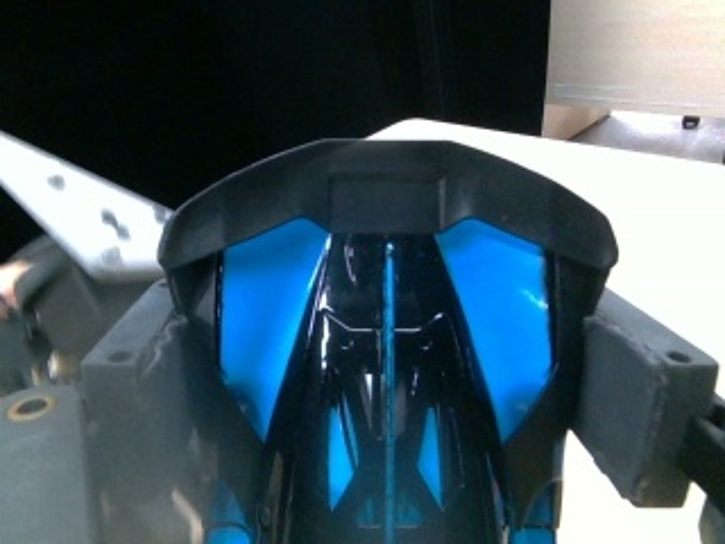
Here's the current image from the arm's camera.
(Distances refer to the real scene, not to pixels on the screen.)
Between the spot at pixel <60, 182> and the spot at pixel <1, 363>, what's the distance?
Around 2.3 inches.
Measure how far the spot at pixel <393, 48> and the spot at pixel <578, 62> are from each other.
My estimate is 25.6 inches.
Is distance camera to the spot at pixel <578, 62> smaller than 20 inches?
No
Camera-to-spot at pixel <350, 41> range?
Looks like 42.7 inches.
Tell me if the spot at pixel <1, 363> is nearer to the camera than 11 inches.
Yes
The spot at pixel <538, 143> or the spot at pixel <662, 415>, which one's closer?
The spot at pixel <662, 415> is in front.
